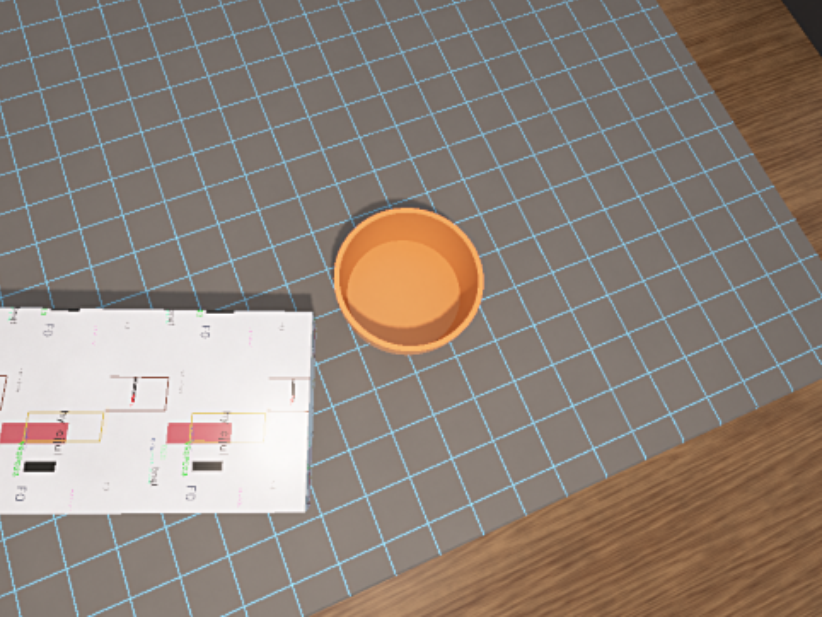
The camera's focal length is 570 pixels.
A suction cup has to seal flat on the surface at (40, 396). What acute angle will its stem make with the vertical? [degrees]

0

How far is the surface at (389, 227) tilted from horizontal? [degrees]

83

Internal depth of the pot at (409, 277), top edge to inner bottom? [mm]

42

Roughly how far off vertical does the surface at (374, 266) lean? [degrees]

90

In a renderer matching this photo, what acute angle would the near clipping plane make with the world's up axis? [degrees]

74

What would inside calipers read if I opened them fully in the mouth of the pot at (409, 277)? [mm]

99

